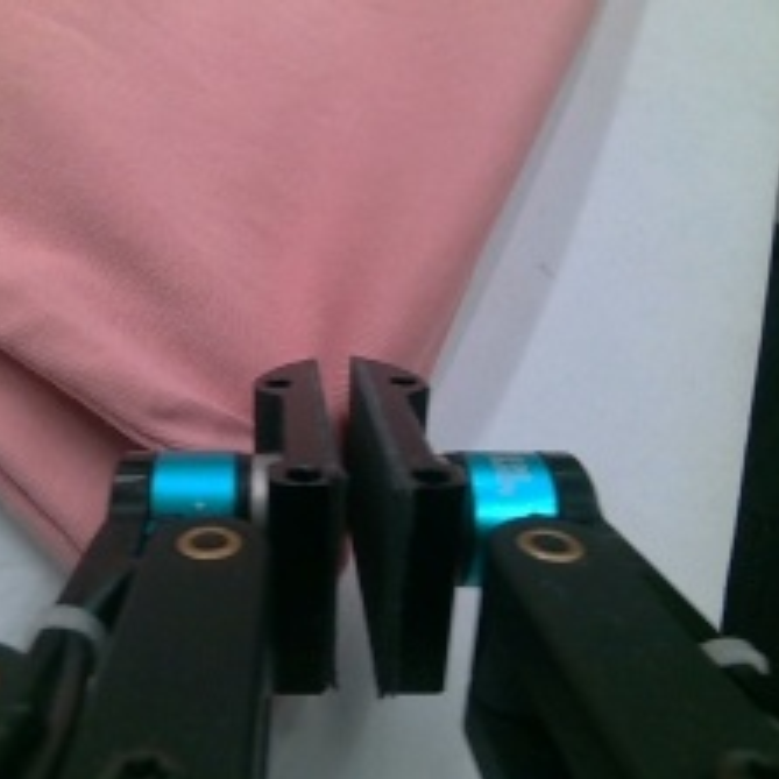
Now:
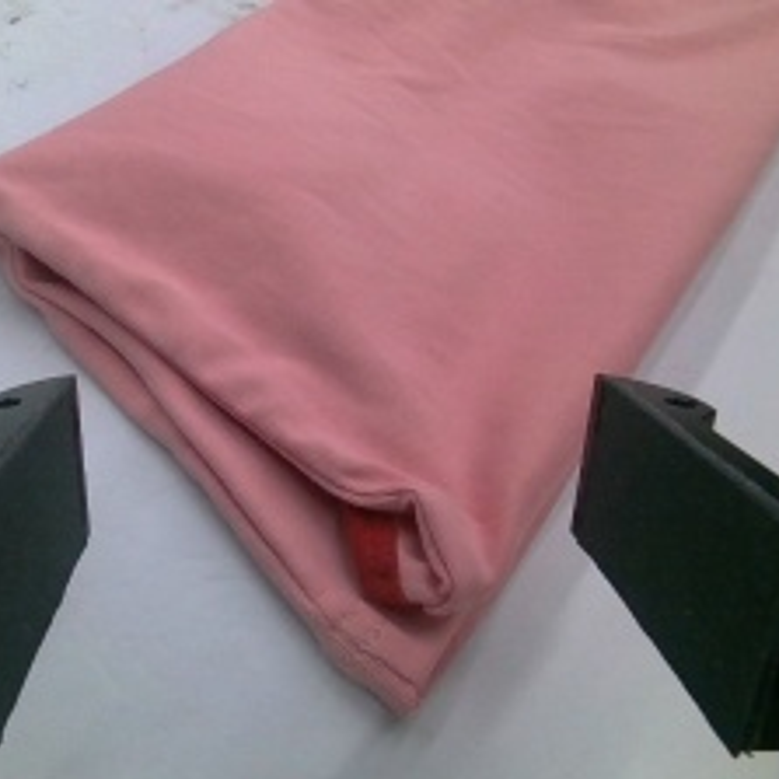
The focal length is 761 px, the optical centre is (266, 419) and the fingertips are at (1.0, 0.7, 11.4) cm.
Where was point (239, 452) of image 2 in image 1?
out of view
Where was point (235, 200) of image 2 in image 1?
out of view
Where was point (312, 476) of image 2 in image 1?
[106, 418]
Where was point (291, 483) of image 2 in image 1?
[76, 428]
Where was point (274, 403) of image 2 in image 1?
[41, 316]
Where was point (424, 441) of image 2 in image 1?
[254, 351]
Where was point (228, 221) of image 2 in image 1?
out of view
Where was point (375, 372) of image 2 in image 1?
[179, 259]
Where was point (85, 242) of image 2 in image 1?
out of view
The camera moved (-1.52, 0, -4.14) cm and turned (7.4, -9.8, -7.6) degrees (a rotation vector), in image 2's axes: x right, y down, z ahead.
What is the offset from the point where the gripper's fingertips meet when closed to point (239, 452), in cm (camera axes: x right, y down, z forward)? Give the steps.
Same point in image 1: out of view, so can't triangulate
Estimated depth ≈ 16.1 cm
Right of the camera = (x − centre x) × depth ÷ focal length = (239 − 266) × 16.1 ÷ 761 = -0.6 cm
Down from the camera = (y − centre y) × depth ÷ focal length = (452 − 419) × 16.1 ÷ 761 = 0.7 cm
Offset = (right, down, depth) − fingertips = (-0.6, 0.7, 16.1) − (1.0, 0.7, 11.4) = (-1.6, 0.0, 4.7) cm
Between the fingers? no
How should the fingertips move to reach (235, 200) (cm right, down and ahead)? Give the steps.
Same point in image 1: out of view, so can't triangulate
Estimated depth ≈ 18.5 cm
Right of the camera = (x − centre x) × depth ÷ focal length = (235 − 266) × 18.5 ÷ 761 = -0.8 cm
Down from the camera = (y − centre y) × depth ÷ focal length = (200 − 419) × 18.5 ÷ 761 = -5.3 cm
Offset = (right, down, depth) − fingertips = (-0.8, -5.3, 18.5) − (1.0, 0.7, 11.4) = (-1.8, -6.0, 7.1) cm
Between the fingers? no
